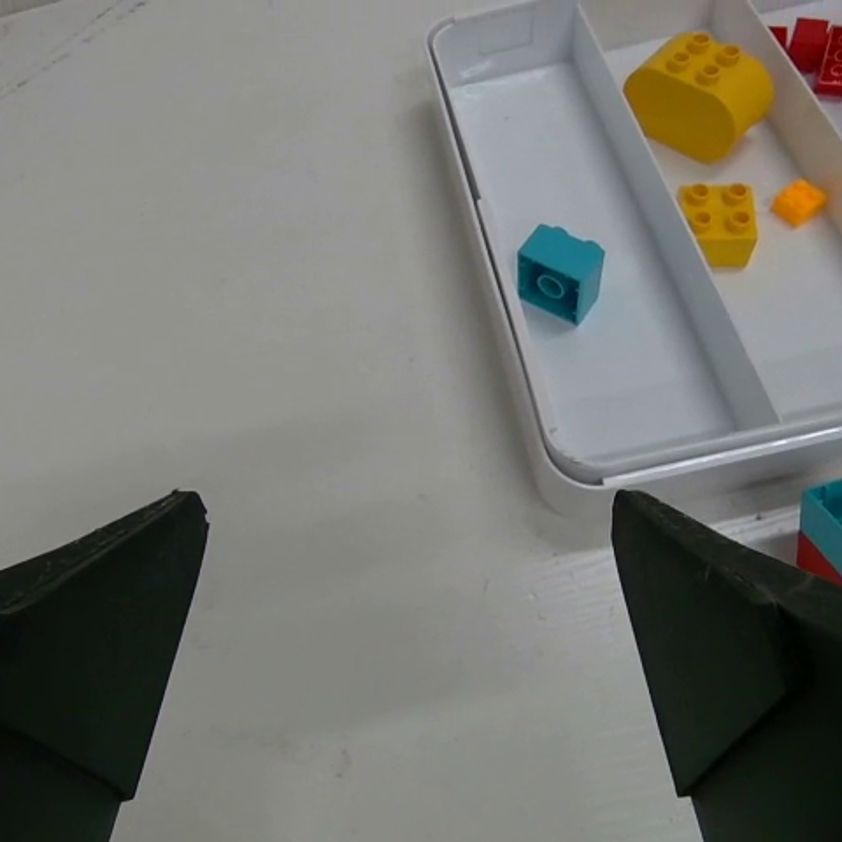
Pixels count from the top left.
How far away is the white tray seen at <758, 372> from the hand's fingertips in cm? Roughly is fine.
roughly 17 cm
After going 30 cm forward, am I still short of the big yellow lego seen at <718, 211>?
no
Which direction and how far sideways to align the fingertips with the large rounded yellow brick seen at <699, 92> in cm? Roughly is fine.
right: 13 cm
How far to the side of the end effector does the smaller yellow brick seen at <800, 200> lie in cm? Roughly is fine.
right: 17 cm
The big yellow lego seen at <718, 211>, left or right of the fingertips, and how much in cm? Roughly is fine.
right: 13 cm
